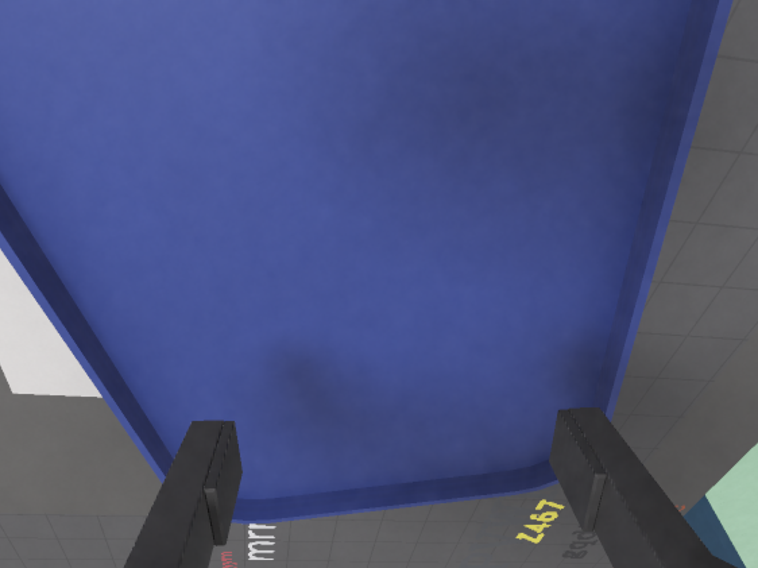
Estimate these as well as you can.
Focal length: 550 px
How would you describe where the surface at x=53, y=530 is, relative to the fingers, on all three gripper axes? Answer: left 15.1 cm / down 12.2 cm / forward 8.9 cm
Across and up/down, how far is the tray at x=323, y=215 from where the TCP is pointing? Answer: left 1.7 cm / up 4.1 cm
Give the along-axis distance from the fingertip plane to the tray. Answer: 4.6 cm
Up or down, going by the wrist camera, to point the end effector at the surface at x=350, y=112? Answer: up
